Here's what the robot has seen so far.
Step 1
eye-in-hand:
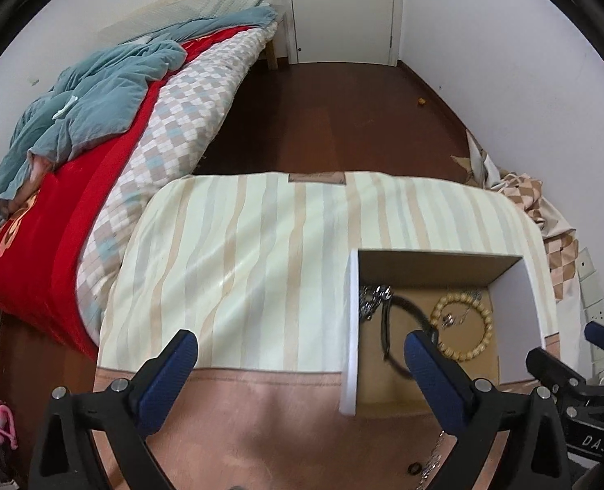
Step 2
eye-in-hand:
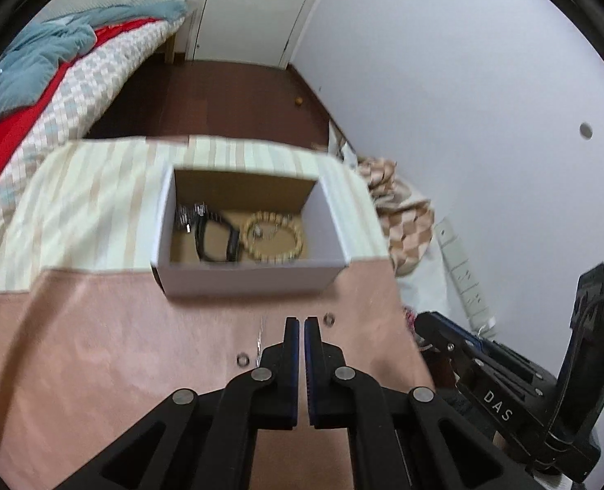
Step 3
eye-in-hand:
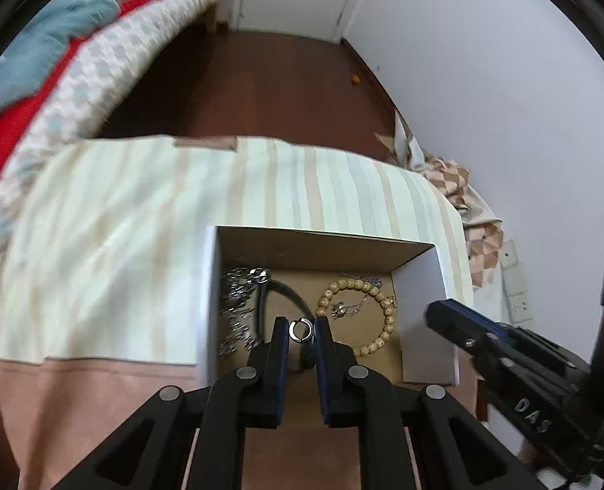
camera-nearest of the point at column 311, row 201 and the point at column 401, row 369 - The point at column 401, row 369.
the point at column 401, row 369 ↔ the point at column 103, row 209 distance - 34.0 centimeters.
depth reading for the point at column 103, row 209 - 19.4 centimeters.
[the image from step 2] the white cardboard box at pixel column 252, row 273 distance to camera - 21.9 centimeters.
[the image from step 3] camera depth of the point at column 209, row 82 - 101.1 centimeters.
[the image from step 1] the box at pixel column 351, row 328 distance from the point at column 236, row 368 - 12.1 centimeters.
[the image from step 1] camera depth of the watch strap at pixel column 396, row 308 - 22.9 centimeters.
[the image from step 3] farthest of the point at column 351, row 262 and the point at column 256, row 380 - The point at column 351, row 262.
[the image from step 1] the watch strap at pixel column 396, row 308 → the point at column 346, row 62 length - 224.6 centimeters.
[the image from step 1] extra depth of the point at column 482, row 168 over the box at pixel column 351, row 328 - 49.5 centimeters.
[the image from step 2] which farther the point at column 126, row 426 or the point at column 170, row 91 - The point at column 170, row 91.
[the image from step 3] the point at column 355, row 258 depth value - 20.8 centimeters.
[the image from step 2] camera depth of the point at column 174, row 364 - 19.9 centimeters.
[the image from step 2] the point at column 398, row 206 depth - 78.3 centimeters.
